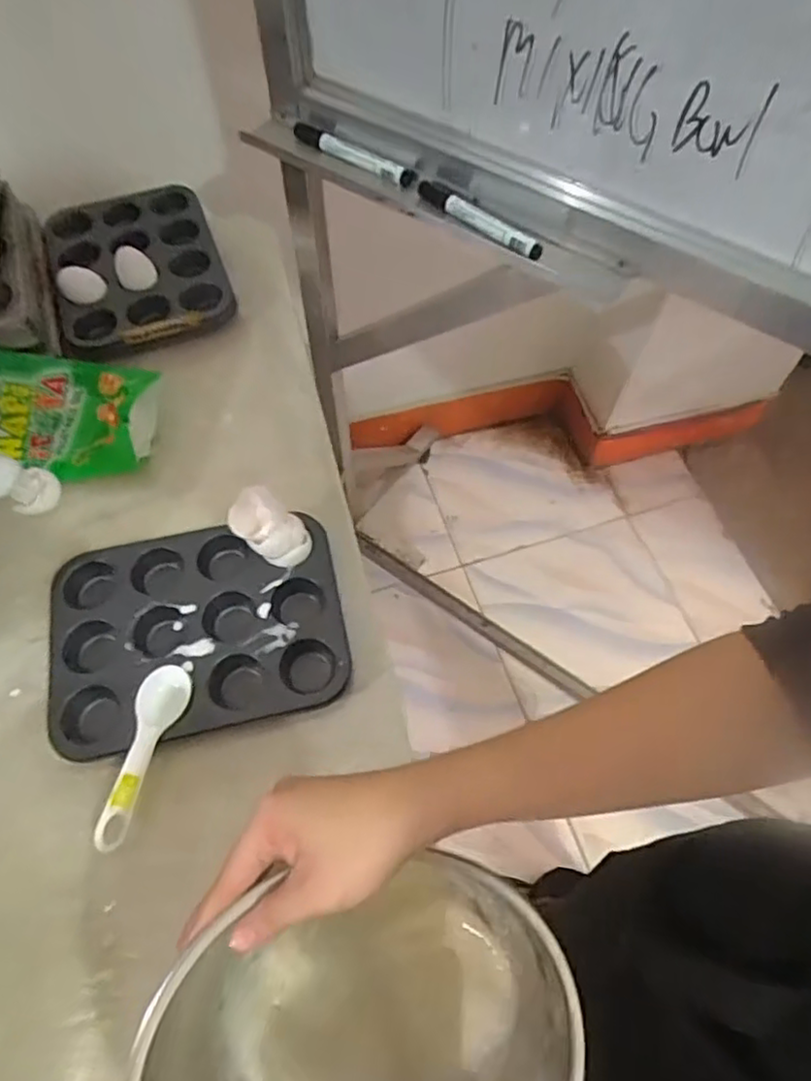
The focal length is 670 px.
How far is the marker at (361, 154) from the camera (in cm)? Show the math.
Opposite edges: (293, 129), (416, 183)
True span across the view ≈ 13.2 cm
Span in the image = √((416 − 293)² + (183 − 129)²) = 134 px
Depth = focal length × true span ÷ span in the image = 670 × 13.2 ÷ 134 = 66.0 cm
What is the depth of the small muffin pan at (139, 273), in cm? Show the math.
Opposite edges: (52, 291), (220, 254)
True span across the view ≈ 20.5 cm
Span in the image = √((220 − 52)² + (291 − 254)²) = 172 px
Depth = focal length × true span ÷ span in the image = 670 × 20.5 ÷ 172 = 79.9 cm
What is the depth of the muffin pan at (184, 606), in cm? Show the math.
Opposite edges: (48, 665), (341, 606)
True span across the view ≈ 26.5 cm
Span in the image = √((341 − 48)² + (665 − 606)²) = 299 px
Depth = focal length × true span ÷ span in the image = 670 × 26.5 ÷ 299 = 59.4 cm
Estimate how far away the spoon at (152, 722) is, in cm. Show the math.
Opposite edges: (180, 665), (94, 846)
True span across the view ≈ 15.9 cm
Span in the image = √((180 − 94)² + (846 − 665)²) = 200 px
Depth = focal length × true span ÷ span in the image = 670 × 15.9 ÷ 200 = 53.3 cm
